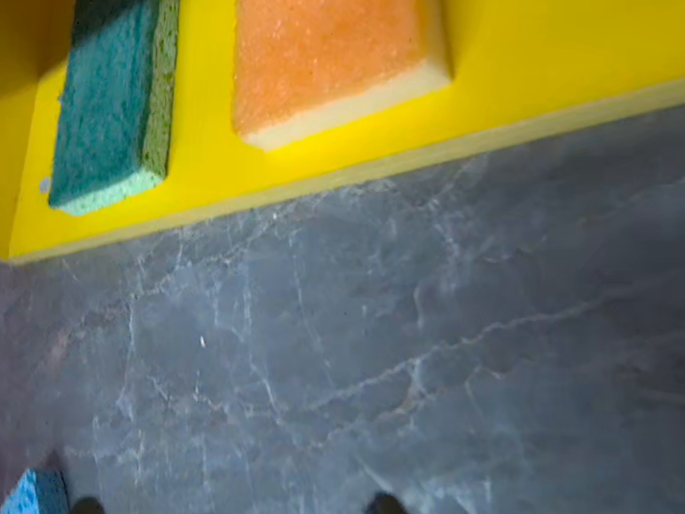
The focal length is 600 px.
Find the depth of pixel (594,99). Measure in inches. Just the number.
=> 6
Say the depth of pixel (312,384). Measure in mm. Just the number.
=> 197
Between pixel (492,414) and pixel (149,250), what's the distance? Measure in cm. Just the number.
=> 16
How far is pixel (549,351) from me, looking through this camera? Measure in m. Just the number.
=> 0.16
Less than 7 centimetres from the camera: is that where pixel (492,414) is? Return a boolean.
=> False
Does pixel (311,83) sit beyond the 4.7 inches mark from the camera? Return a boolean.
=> True
